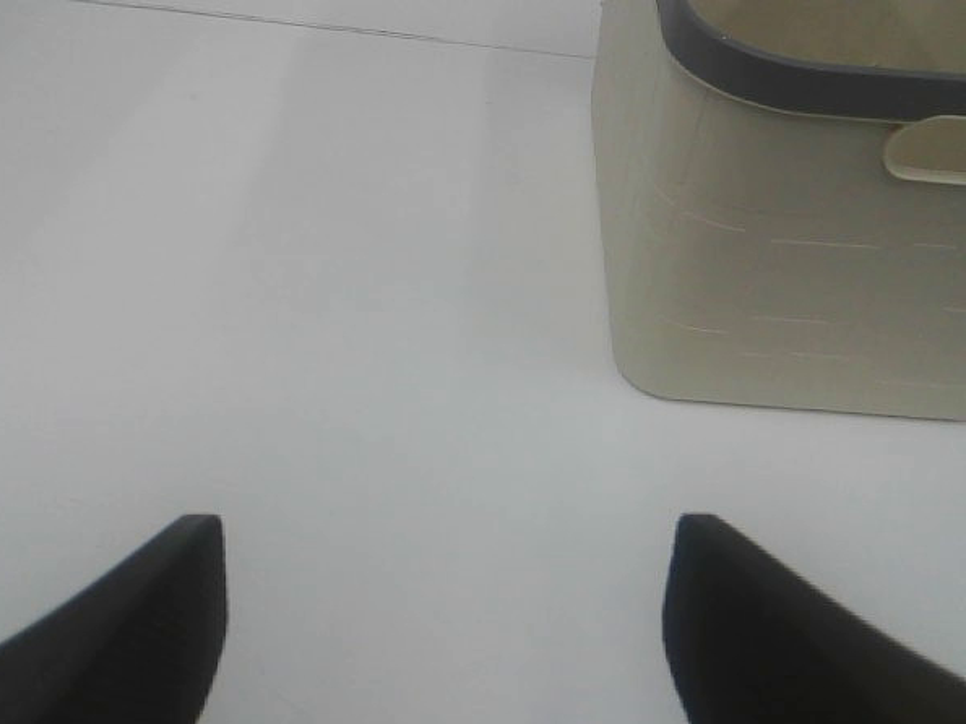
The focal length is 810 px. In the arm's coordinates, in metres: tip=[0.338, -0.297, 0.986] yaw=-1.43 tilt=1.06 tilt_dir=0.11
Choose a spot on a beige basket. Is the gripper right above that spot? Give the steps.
Beige basket: pixel (771, 244)
Going straight down, the gripper lands: below the picture
Error right in the picture ≈ 0.143 m
Error up in the picture ≈ 0.199 m
Picture right, in the arm's axes = (cos(yaw), sin(yaw)) = (cos(-1.43), sin(-1.43)) = (0.140, -0.990)
Picture up, in the arm's axes = (-sin(yaw), cos(yaw)) = (0.990, 0.140)
Move = error right × picture right + error up × picture up = 0.143 × (0.140, -0.990) + 0.199 × (0.990, 0.140) = (0.217, -0.114) m
Target = tip + move = (0.338, -0.297) + (0.217, -0.114) = (0.555, -0.411) m
Length of the move = √(0.217² + (-0.114)²) = 0.245 m
Lined up (within 0.02 m)? 0.245 ≥ 0.02, so no
